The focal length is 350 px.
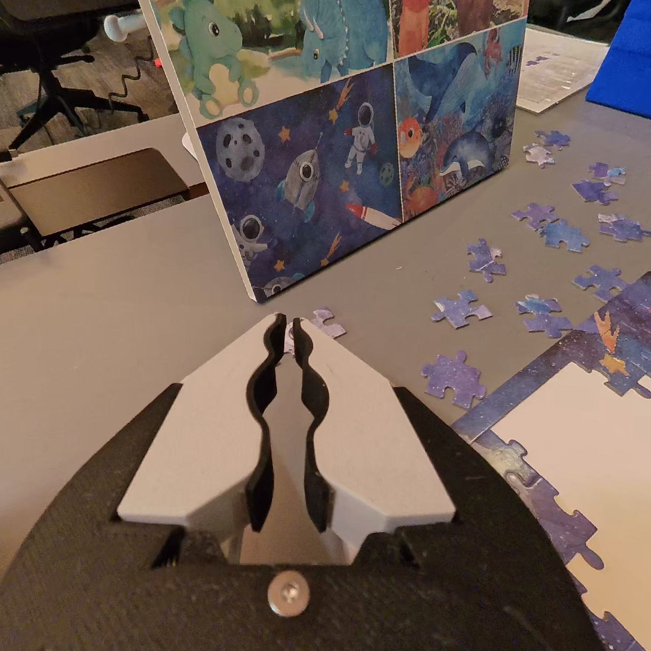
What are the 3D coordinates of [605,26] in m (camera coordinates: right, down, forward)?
(1.399, -1.497, 2.064)

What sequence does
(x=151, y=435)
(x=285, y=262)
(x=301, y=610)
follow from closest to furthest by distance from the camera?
1. (x=301, y=610)
2. (x=151, y=435)
3. (x=285, y=262)

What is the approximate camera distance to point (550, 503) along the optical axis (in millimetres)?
181

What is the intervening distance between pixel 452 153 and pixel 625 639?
13.03 inches

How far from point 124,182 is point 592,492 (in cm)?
43.5

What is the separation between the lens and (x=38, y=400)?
194 millimetres

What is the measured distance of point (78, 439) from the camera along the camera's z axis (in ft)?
0.595

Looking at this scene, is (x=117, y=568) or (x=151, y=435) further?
(x=151, y=435)

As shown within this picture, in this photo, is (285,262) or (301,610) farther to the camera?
(285,262)

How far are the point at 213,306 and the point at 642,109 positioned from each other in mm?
544

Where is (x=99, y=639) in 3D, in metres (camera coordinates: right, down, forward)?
(-0.029, 0.041, 0.039)

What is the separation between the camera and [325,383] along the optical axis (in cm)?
9.7

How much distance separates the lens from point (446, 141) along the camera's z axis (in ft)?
1.034

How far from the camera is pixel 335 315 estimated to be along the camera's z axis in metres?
0.251

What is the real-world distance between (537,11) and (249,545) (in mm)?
2520

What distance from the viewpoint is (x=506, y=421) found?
0.208 m

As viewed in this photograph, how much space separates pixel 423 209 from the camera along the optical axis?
327 millimetres

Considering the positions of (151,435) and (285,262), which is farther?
(285,262)

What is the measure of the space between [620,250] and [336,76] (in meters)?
0.261

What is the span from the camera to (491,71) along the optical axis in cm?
31.9

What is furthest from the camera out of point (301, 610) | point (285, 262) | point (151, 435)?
point (285, 262)

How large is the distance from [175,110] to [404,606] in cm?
249.7

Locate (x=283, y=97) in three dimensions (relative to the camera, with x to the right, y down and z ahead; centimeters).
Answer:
(-2.7, -13.2, 21.6)
